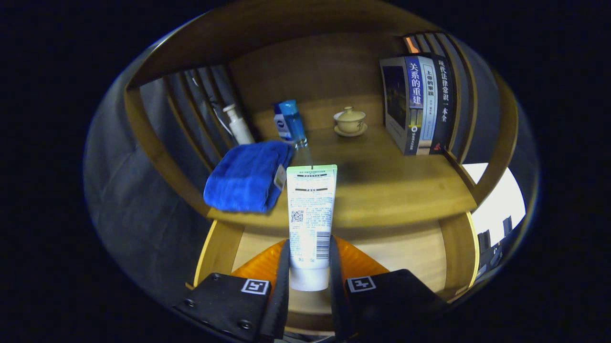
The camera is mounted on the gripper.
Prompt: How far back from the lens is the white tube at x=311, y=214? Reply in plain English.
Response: 11.9cm, roughly.

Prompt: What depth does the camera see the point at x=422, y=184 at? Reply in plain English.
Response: Around 23.2cm.

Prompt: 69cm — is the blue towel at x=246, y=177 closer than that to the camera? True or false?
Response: true

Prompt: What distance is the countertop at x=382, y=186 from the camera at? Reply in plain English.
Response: The camera is 25.7cm from the countertop at x=382, y=186.

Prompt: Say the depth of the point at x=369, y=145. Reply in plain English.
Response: Looks like 36.8cm.

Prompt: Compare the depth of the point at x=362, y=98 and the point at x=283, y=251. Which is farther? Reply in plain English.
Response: It's the point at x=362, y=98.

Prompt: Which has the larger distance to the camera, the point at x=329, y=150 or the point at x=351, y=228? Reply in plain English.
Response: The point at x=329, y=150, I'd say.

